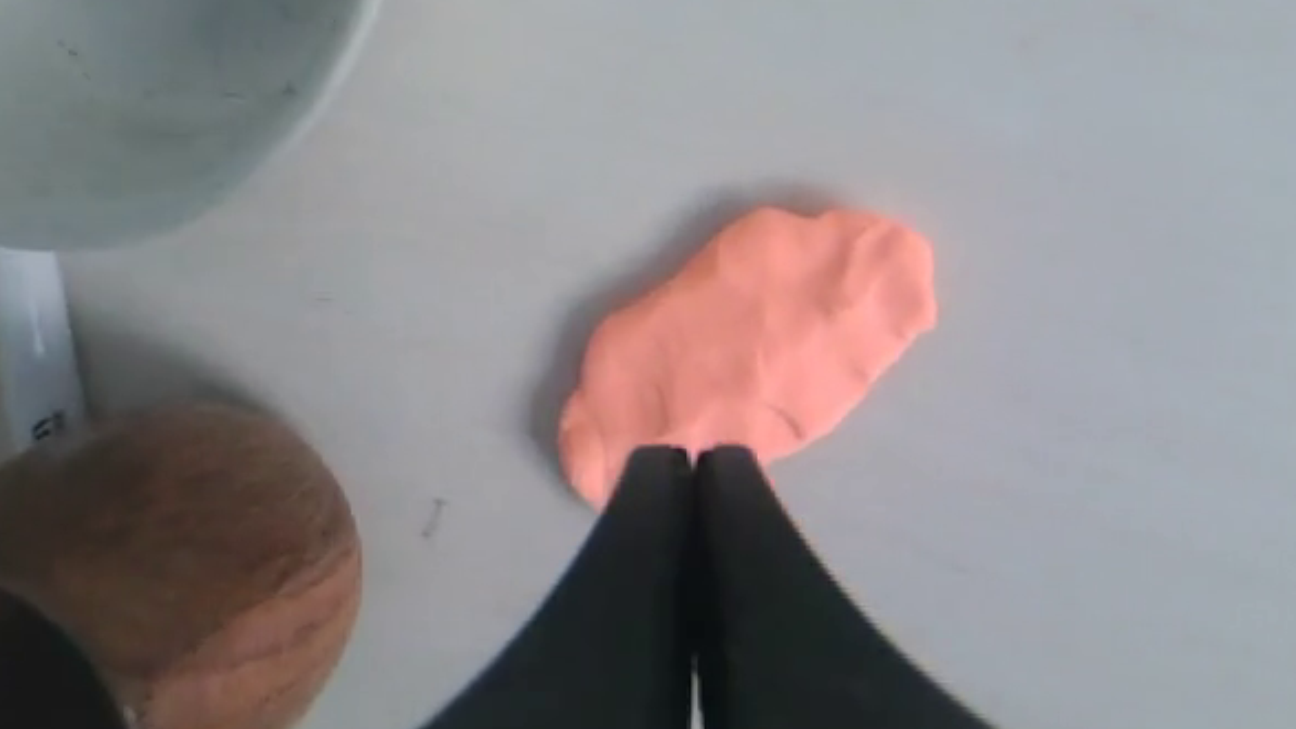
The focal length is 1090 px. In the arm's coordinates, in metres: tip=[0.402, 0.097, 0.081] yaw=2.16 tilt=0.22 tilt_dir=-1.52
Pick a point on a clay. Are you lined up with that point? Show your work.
Clay: pixel (753, 350)
Spot straight below the gripper: (774, 288)
Offset right in the image ≈ -0.003 m
Offset up in the image ≈ -0.012 m
Image right, in the arm's axes = (cos(yaw), sin(yaw)) = (cos(2.16), sin(2.16)) = (-0.556, 0.831)
Image up, in the arm's axes = (-sin(yaw), cos(yaw)) = (-0.831, -0.556)
Move = offset right * image right + offset up * image up = -0.003 * (-0.556, 0.831) + (-0.012) * (-0.831, -0.556) = (0.012, 0.004) m
Target = tip + move = (0.402, 0.097) + (0.012, 0.004) = (0.414, 0.101) m
Length of the move = sqrt(0.012^2 + 0.004^2) = 0.013 m
Lined up (within 0.02 m)? 0.013 < 0.02, so yes
